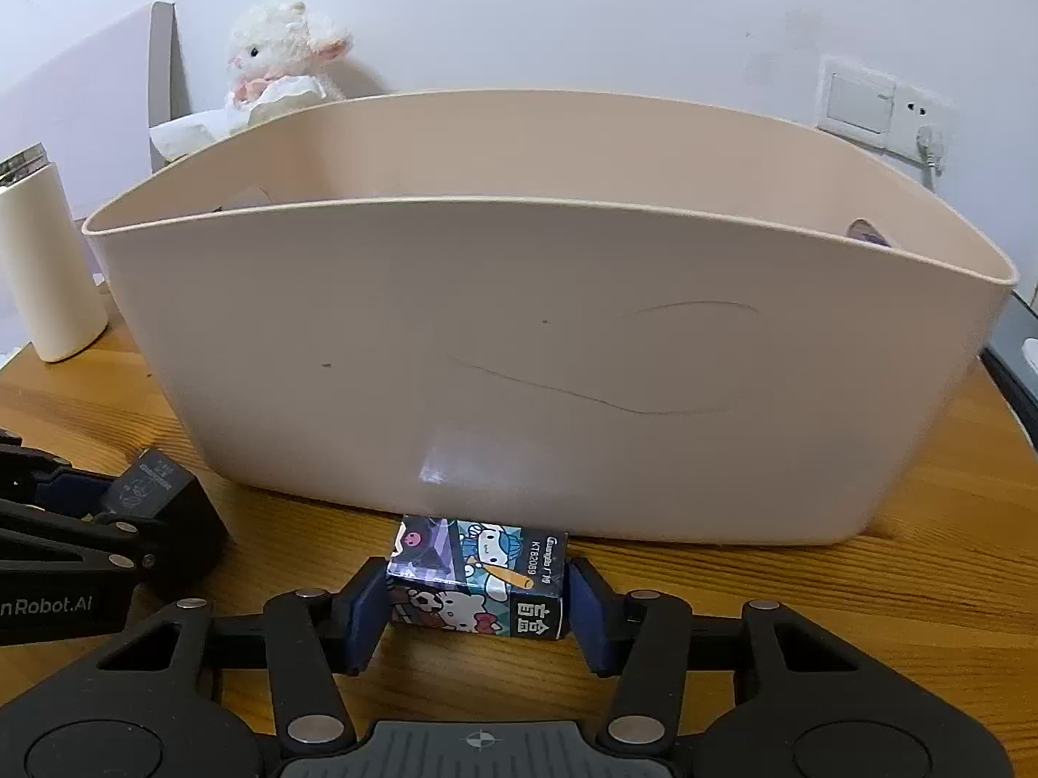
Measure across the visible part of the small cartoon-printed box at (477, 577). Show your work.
Real span ~ 4.3 cm
Opposite edges: (390, 569), (564, 586)
Span in pixels = sqrt((564 - 390)**2 + (586 - 569)**2) = 175 px
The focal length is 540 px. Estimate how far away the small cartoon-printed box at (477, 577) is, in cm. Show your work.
Depth = focal length * real span / span in pixels = 540 * 4.3 / 175 = 13.3 cm
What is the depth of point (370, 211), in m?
0.100
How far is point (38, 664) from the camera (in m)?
0.145
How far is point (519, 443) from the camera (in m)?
0.144
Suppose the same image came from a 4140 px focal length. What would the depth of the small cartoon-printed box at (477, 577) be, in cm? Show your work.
Depth = focal length * real span / span in pixels = 4140 * 4.3 / 175 = 101.7 cm
